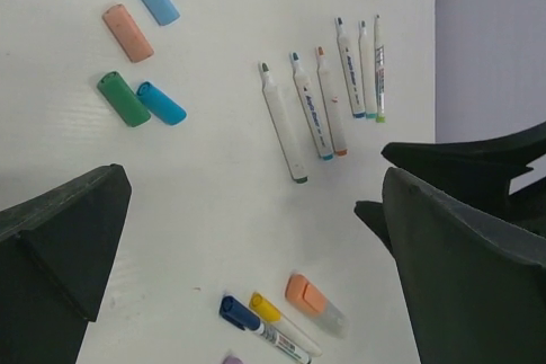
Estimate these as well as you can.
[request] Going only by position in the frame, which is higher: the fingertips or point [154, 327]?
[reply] The fingertips.
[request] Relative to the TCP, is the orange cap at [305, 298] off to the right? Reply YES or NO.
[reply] YES.
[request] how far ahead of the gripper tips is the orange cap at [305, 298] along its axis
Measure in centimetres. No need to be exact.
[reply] 4 cm.
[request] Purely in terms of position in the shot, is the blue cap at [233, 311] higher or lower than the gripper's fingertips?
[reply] Lower.
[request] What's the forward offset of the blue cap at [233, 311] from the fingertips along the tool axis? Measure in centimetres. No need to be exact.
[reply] 1 cm.
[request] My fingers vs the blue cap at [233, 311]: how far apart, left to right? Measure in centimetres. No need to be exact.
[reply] Left by 2 cm.
